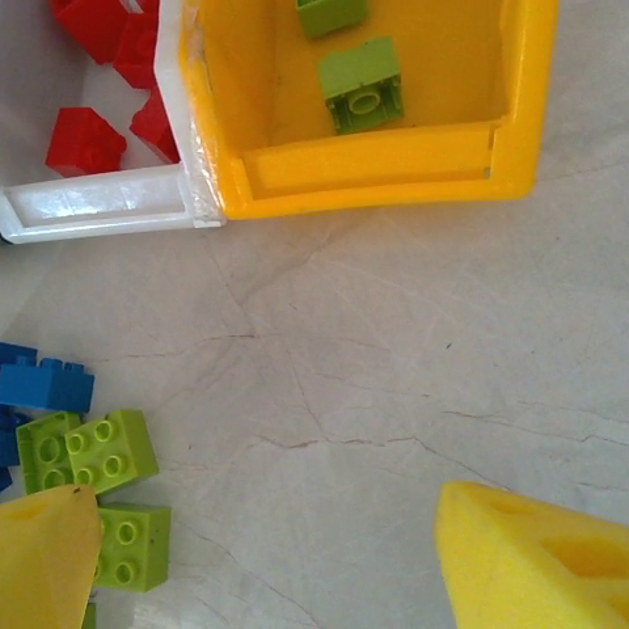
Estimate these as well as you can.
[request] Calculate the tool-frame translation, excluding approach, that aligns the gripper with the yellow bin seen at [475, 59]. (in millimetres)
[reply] 94 mm to the right, then 75 mm up.
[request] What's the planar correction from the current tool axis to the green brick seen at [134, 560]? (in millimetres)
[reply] 53 mm to the left, then 113 mm down.
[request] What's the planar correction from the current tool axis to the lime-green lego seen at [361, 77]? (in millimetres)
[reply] 40 mm to the right, then 67 mm up.
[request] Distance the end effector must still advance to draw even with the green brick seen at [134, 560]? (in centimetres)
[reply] 7.9 cm.
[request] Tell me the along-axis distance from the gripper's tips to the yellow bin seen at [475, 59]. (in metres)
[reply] 0.184 m.
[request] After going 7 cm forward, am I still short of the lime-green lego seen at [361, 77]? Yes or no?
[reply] Yes.
